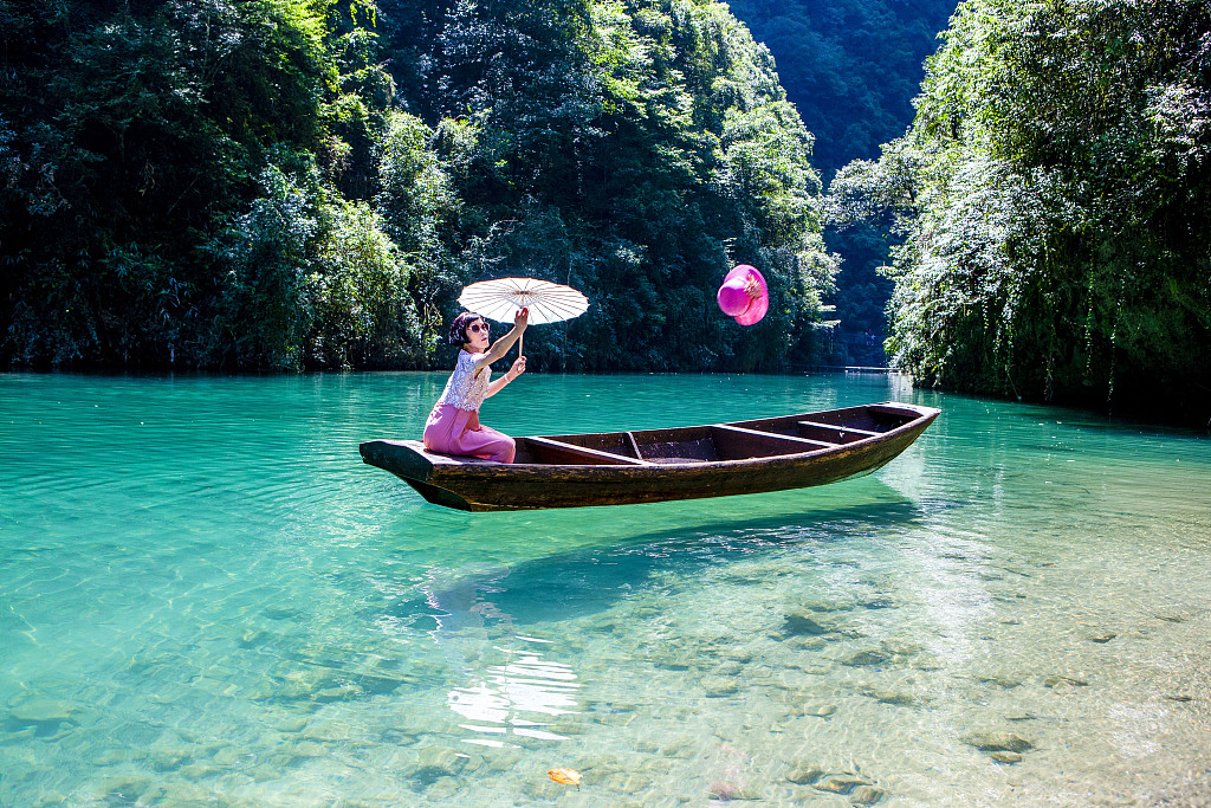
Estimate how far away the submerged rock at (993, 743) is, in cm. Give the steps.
Endpoints: (962, 740), (1032, 743)
True size: about 24.4 cm
Size in the image = sqrt((1032 - 962)^2 + (743 - 740)^2) = 70 px
Focal length: about 860 px
Depth = focal length * true size / size in the image = 860 * 24.4 / 70 = 299.8 cm
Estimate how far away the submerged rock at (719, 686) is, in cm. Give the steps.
Endpoints: (703, 686), (740, 686)
True size: about 14.6 cm
Size in the image = 740 - 703 = 37 px
Depth = focal length * true size / size in the image = 860 * 14.6 / 37 = 339.4 cm
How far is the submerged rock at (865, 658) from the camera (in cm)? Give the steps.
Endpoints: (842, 661), (889, 658)
True size: about 20.6 cm
Size in the image = sqrt((889 - 842)^2 + (661 - 658)^2) = 47 px
Depth = focal length * true size / size in the image = 860 * 20.6 / 47 = 376.9 cm
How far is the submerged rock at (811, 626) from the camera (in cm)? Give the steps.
Endpoints: (781, 630), (834, 628)
True size: about 25.4 cm
Size in the image = sqrt((834 - 781)^2 + (630 - 628)^2) = 53 px
Depth = focal length * true size / size in the image = 860 * 25.4 / 53 = 412.2 cm
